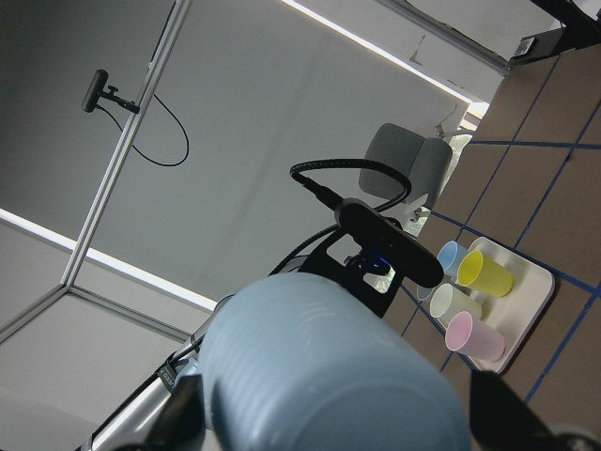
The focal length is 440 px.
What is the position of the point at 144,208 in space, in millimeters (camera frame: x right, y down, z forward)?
(-854, -94, 2359)

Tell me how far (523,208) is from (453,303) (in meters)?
0.263

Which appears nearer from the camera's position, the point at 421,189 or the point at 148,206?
the point at 421,189

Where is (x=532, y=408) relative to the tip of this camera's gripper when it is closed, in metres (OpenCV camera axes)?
(0.349, 0.228, 0.521)

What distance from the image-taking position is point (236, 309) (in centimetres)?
16.4

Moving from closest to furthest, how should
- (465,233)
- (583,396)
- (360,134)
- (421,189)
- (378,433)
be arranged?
(378,433) → (583,396) → (465,233) → (421,189) → (360,134)

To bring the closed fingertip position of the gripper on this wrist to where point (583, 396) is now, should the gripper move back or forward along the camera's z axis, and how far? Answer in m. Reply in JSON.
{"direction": "forward", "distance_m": 0.449}

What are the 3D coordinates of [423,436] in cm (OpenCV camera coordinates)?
(3.2, 5.5, 11.4)

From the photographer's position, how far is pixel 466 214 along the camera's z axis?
3.800 ft

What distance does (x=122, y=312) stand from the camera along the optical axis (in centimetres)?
141.9

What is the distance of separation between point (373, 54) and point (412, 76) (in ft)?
0.787

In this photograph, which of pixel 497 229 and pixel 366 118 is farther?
pixel 366 118

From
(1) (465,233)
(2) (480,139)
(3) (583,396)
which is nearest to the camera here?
(3) (583,396)

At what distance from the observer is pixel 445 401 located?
12.0 centimetres

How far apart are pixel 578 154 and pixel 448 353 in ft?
1.583

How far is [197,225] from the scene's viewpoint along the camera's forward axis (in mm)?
2384

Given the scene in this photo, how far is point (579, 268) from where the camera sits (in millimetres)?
718

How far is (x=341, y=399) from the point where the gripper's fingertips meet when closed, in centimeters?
5.2

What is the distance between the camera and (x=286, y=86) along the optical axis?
2281mm

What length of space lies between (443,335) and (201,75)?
1.830 m

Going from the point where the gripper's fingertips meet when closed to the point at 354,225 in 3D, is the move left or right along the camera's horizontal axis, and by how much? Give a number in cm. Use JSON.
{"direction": "right", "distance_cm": 2.4}

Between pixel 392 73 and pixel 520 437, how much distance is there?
2381mm

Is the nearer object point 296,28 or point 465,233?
point 465,233

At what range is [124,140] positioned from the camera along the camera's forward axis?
4.157 ft

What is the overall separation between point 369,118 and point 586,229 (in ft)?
5.547

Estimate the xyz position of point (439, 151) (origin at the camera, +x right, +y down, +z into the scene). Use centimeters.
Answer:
(70.0, -37.6, 222.5)

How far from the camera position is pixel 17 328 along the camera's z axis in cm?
109.3
